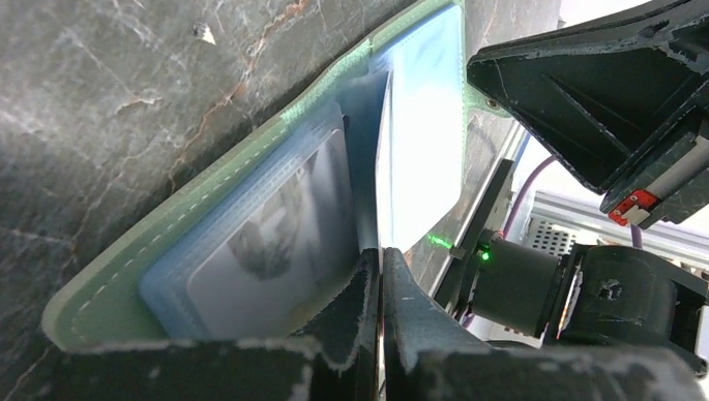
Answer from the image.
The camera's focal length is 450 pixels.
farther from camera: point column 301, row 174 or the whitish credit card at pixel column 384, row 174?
whitish credit card at pixel column 384, row 174
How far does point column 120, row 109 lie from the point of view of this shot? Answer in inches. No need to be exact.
3
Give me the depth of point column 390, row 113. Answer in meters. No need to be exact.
0.14
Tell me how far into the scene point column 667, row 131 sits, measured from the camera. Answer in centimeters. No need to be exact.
14
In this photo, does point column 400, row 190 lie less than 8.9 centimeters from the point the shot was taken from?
no
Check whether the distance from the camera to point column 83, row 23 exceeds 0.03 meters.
yes
